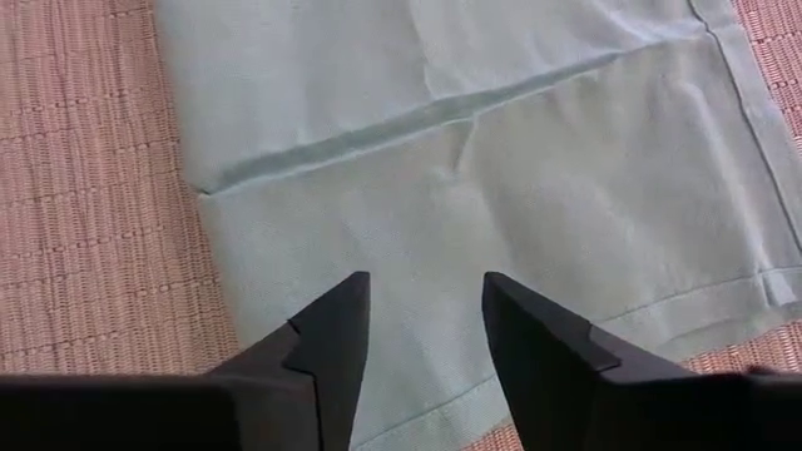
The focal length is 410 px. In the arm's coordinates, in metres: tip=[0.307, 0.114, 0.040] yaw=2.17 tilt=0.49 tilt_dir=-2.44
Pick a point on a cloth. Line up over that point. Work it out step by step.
Cloth: at (435, 142)
Spot straight below the gripper: (435, 291)
Error right in the image ≈ 0.000 m
Error up in the image ≈ 0.058 m
Image right, in the arm's axes = (cos(yaw), sin(yaw)) = (cos(2.17), sin(2.17)) = (-0.564, 0.826)
Image up, in the arm's axes = (-sin(yaw), cos(yaw)) = (-0.826, -0.564)
Move = error right × image right + error up × image up = 0.000 × (-0.564, 0.826) + 0.058 × (-0.826, -0.564) = (-0.048, -0.033) m
New position = tip + move = (0.307, 0.114) + (-0.048, -0.033) = (0.259, 0.081) m
Distance to move = √((-0.048)² + (-0.033)²) = 0.058 m
Lined up already (within 0.02 m)? 0.058 ≥ 0.02, so no
